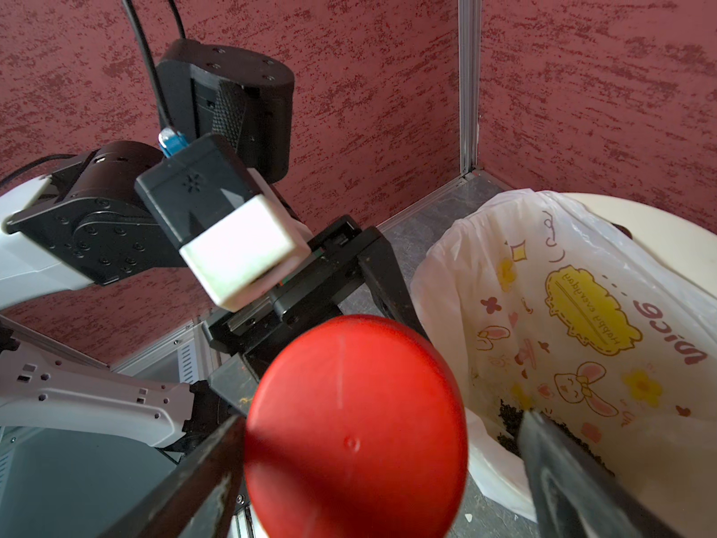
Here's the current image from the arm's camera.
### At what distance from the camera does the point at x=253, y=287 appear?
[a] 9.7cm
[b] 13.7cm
[a]

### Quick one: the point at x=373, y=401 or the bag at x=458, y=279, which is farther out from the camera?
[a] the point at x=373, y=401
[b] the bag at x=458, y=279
[b]

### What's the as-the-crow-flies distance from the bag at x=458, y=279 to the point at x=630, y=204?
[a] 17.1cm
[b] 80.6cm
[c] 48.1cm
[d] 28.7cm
[a]

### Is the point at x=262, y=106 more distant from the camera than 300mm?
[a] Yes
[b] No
[b]

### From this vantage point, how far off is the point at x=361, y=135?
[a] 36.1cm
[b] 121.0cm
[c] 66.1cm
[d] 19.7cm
[c]

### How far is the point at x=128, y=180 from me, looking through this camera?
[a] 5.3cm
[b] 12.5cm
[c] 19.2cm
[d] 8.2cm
[c]

